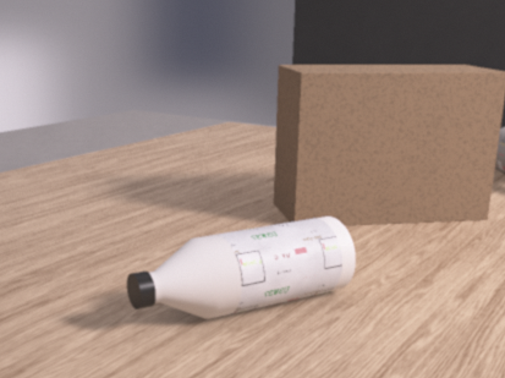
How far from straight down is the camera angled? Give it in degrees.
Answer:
~76°
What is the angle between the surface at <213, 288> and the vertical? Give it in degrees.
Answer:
~5°
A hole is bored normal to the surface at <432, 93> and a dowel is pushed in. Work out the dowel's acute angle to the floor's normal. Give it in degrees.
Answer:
~90°
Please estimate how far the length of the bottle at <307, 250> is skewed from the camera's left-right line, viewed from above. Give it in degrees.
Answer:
~32°
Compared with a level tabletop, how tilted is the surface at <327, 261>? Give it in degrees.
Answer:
~77°
